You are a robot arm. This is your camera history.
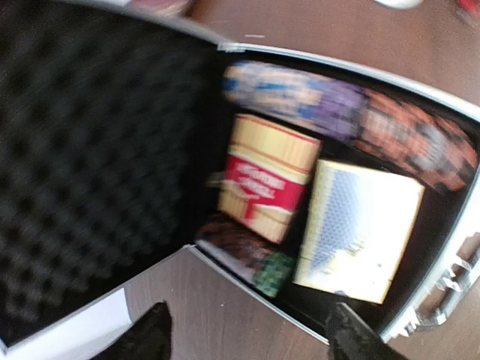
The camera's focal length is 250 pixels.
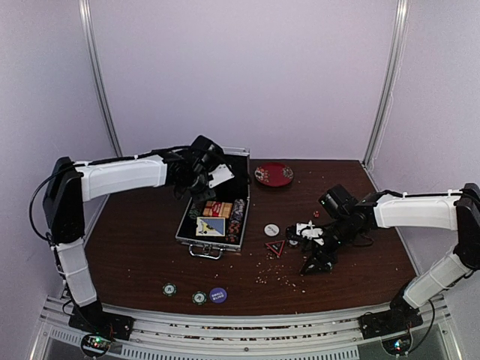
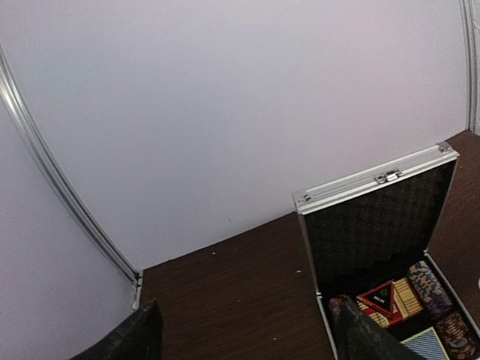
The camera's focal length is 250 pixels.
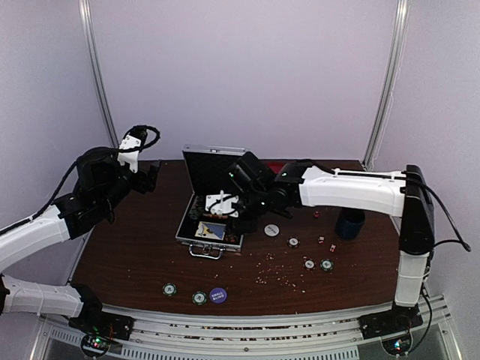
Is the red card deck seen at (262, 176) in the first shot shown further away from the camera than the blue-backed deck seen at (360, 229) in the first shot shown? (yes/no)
Yes

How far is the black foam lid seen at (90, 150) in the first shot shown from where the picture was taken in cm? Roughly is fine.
Roughly 13 centimeters

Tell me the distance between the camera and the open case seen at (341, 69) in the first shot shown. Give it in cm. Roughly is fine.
Roughly 15 centimeters

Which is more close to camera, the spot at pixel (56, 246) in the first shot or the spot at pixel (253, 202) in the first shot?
The spot at pixel (56, 246) in the first shot

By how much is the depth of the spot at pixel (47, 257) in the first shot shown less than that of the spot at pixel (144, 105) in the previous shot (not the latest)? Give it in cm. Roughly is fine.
32 centimeters

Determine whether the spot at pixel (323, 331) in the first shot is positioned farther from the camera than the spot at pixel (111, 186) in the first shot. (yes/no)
Yes

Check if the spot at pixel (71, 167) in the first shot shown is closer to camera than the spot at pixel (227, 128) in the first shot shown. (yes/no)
Yes

